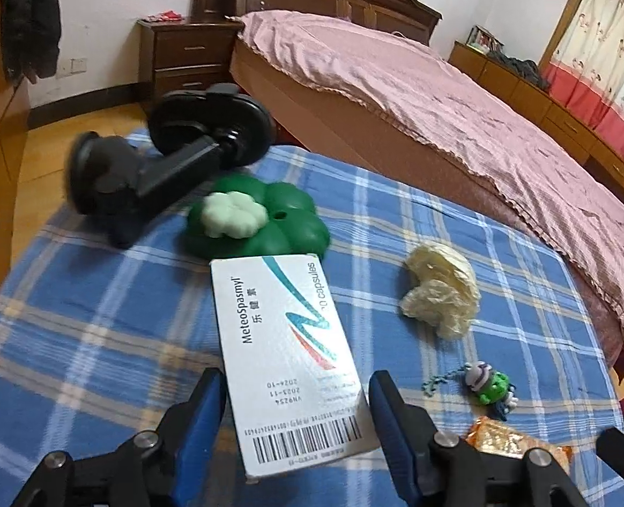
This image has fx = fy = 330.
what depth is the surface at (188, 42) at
1215 millimetres
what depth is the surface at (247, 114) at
242 millimetres
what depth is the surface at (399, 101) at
919 millimetres
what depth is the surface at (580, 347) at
252 millimetres
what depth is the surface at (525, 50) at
2390 millimetres
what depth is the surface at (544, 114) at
2235 millimetres
